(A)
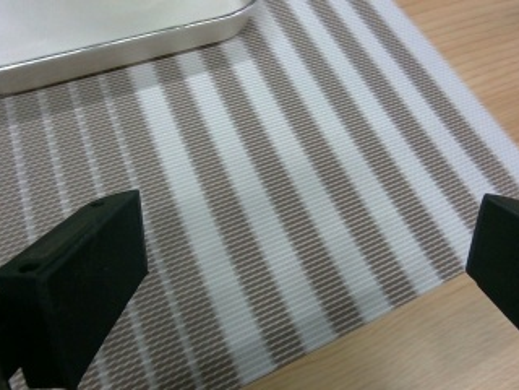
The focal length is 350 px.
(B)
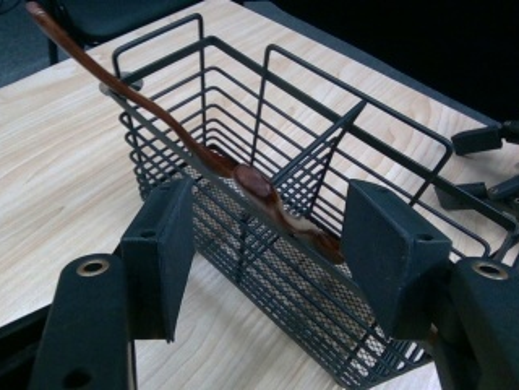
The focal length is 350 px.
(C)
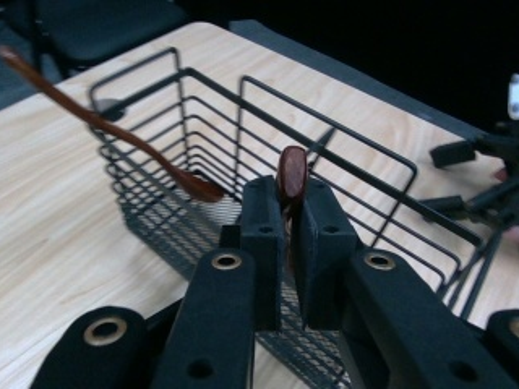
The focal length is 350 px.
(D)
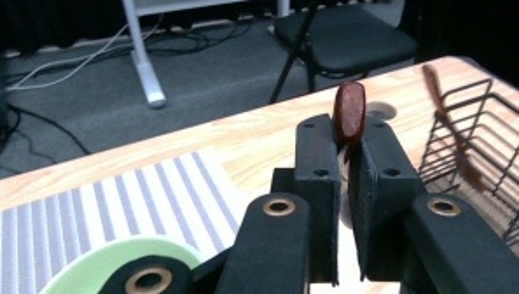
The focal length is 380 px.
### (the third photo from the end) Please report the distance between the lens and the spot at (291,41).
48.5 centimetres

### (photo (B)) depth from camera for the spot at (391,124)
40.0 centimetres

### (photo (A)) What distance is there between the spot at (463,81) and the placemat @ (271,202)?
12.0 centimetres

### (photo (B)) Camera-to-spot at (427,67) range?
127.8 centimetres

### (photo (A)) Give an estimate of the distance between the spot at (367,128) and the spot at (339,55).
4.6 centimetres

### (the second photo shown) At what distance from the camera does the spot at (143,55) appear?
43.0 centimetres

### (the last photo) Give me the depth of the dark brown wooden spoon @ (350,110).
9.3 centimetres

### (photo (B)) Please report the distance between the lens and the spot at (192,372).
22.5 centimetres

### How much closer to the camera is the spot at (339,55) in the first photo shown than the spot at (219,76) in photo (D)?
163.1 centimetres

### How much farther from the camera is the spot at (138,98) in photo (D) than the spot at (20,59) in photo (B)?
32.4 centimetres

